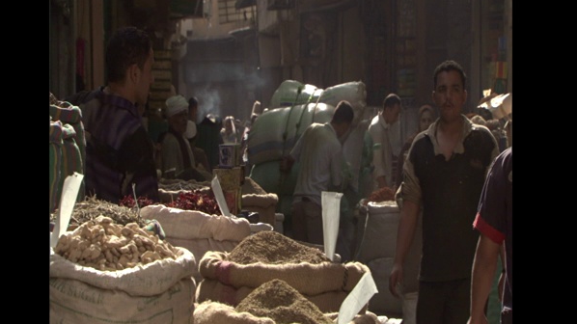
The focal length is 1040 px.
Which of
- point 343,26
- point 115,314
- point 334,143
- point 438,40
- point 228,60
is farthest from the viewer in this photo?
point 228,60

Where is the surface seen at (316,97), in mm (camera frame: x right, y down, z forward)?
(274, -619, 10028)

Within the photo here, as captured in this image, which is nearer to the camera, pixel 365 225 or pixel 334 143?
pixel 365 225

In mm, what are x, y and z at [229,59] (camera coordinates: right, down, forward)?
(-1911, -3309, 33468)

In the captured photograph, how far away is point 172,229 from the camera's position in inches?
153

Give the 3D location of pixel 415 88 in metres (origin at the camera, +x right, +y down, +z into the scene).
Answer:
(1.30, -0.75, 10.64)

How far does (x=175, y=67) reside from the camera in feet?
61.1

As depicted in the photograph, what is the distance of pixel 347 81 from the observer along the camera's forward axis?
431 inches

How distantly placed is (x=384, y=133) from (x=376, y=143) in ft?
0.35

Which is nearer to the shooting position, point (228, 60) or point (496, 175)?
point (496, 175)

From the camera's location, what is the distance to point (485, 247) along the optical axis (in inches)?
130

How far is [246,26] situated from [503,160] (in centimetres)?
2265

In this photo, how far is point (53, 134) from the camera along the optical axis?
316 cm

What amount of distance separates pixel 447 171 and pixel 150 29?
706 cm

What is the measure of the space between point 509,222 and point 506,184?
118mm

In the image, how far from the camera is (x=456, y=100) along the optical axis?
4.71 m

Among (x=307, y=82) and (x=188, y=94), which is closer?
(x=307, y=82)

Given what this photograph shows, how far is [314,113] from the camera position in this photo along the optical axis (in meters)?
9.66

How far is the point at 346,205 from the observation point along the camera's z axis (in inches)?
326

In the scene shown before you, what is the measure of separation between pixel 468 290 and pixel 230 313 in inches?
75.9

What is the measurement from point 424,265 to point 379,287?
6.41 ft

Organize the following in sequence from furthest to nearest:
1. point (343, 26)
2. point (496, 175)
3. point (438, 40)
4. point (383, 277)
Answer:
point (343, 26)
point (438, 40)
point (383, 277)
point (496, 175)

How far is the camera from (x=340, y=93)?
9.76 meters
